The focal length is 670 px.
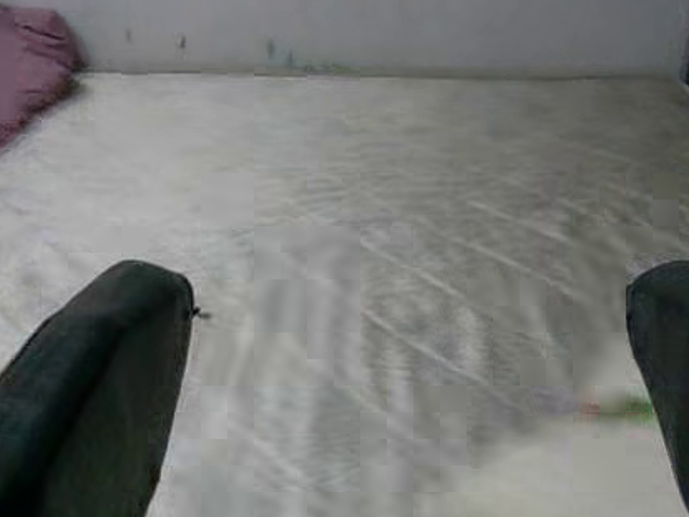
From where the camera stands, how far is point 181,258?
782 millimetres

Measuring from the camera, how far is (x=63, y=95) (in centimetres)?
127.7

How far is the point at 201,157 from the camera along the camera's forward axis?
102.7 cm

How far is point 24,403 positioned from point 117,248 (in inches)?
30.59

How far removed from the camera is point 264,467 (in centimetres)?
52.2

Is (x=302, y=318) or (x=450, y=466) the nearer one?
(x=450, y=466)

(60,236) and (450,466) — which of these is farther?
(60,236)

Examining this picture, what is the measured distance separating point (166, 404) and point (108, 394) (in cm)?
2.5

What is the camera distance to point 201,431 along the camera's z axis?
21.90 inches

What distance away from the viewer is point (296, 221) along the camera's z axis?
0.849 metres

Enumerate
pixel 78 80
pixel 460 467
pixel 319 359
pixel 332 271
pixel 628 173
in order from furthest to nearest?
pixel 78 80
pixel 628 173
pixel 332 271
pixel 319 359
pixel 460 467

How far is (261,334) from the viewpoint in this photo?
0.662 m

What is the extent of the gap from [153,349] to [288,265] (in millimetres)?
679

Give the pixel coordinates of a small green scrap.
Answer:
(625,409)

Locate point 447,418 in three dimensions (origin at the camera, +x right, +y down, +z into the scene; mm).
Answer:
(84, 131, 561)

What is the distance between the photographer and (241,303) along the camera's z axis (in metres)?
0.706

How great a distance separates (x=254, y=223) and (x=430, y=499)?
0.450 meters

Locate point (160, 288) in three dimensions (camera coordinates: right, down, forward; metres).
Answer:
(-0.026, 0.004, 0.095)
